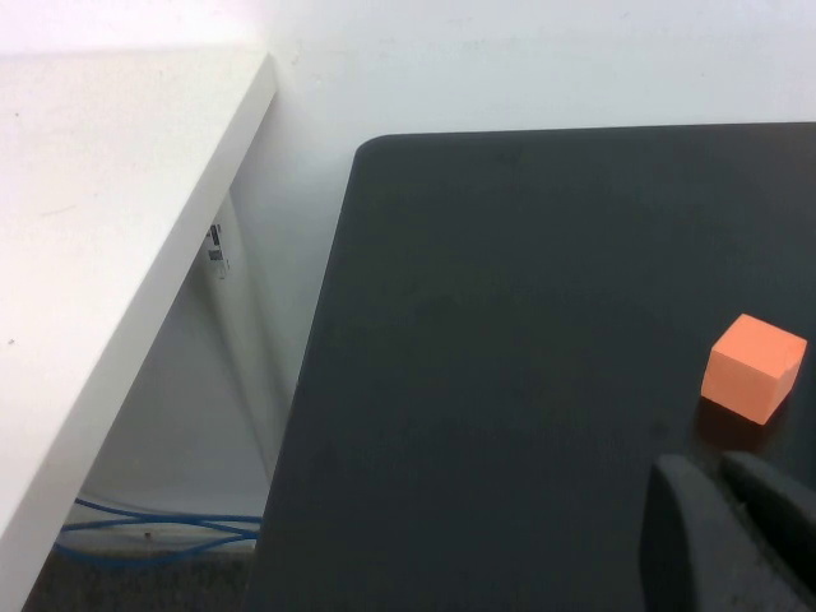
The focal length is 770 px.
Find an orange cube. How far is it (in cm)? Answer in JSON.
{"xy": [755, 362], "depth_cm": 37.4}
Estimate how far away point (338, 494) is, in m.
0.370
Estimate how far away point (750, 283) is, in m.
0.459
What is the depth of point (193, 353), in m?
0.776
